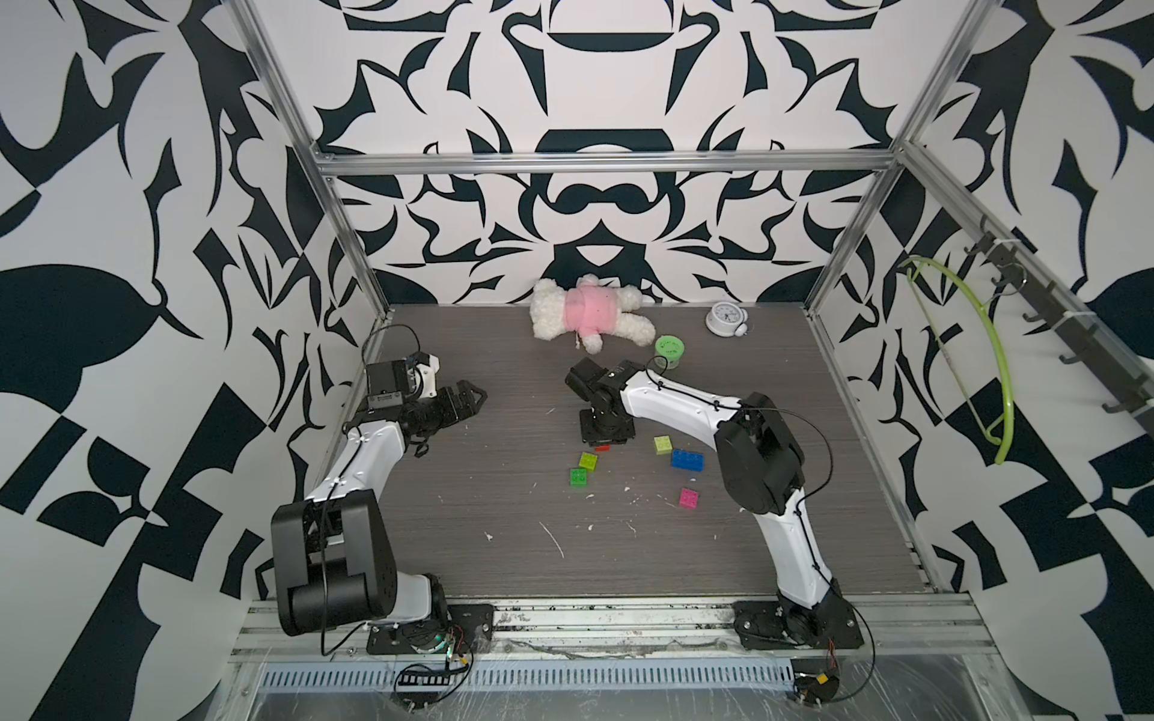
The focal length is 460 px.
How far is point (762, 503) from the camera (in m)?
0.55
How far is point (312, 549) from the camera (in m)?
0.47
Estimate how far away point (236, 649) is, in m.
0.74
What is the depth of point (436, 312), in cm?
125.5
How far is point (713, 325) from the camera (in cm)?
116.7
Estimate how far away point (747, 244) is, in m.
1.15
